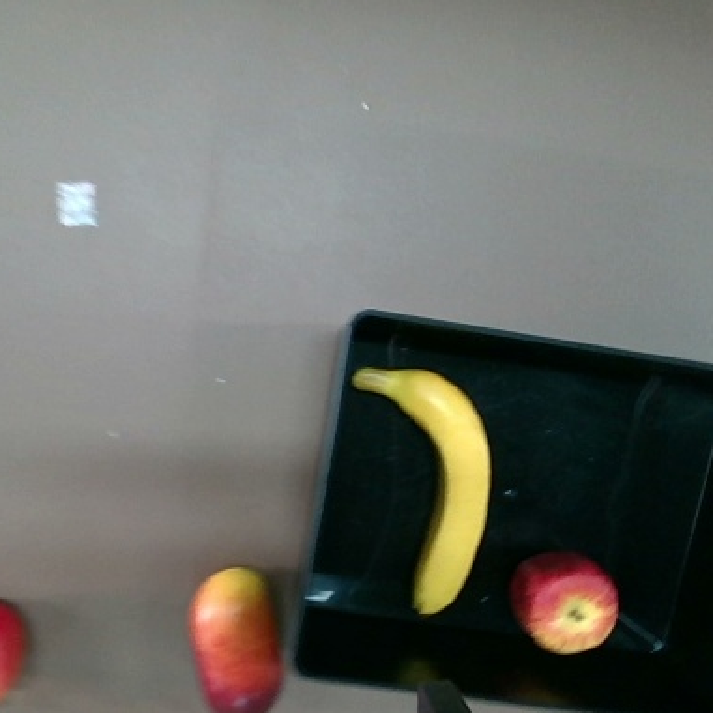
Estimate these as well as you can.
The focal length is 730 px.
If the camera wanted to lean toward the red apple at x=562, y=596, which way would it lean, left or right? Return JSON.
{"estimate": "right"}
Turn this picture through a full turn: is the red apple then on the right or left of it? Return JSON.
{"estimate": "right"}
To measure how far the banana is from the gripper, holding the tape's zero end at the gripper, which way would the tape run as seen from the camera, left or right? Return JSON.
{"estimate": "right"}
Picture a shutter sliding down over the image from the top. Which gets covered first: the banana or the red apple? Return JSON.
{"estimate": "the banana"}
